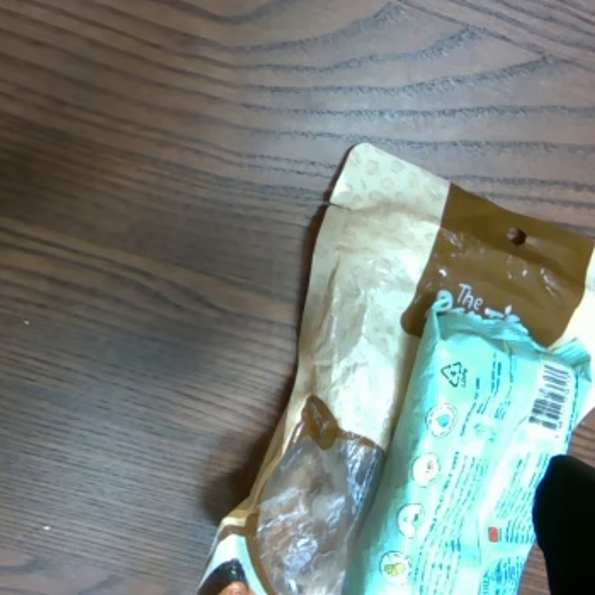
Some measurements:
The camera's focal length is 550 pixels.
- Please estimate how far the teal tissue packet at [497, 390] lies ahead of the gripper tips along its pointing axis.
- about 3.8 in
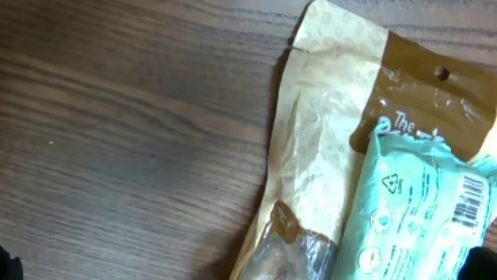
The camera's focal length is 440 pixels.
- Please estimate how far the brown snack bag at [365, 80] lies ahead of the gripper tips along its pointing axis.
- about 5.1 in
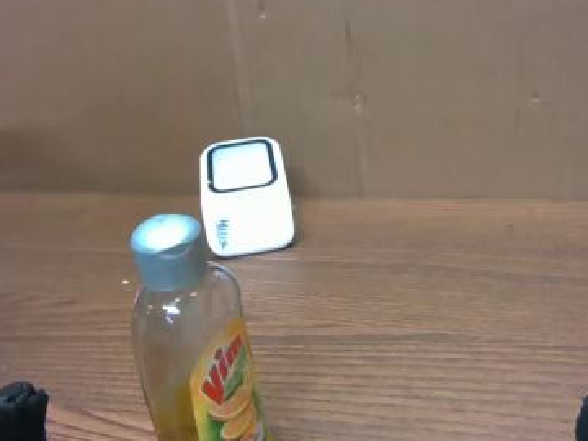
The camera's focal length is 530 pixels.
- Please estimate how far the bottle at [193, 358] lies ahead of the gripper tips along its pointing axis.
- about 4.7 in
